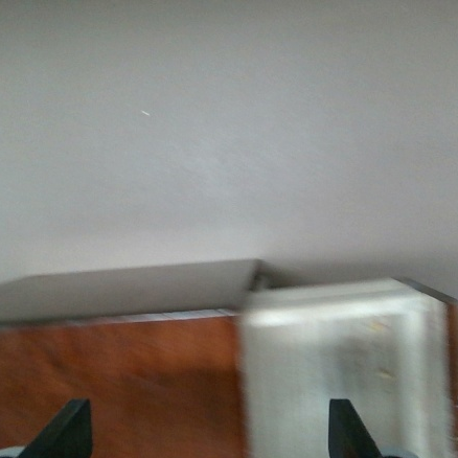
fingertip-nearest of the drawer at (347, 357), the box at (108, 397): box
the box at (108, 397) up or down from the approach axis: down
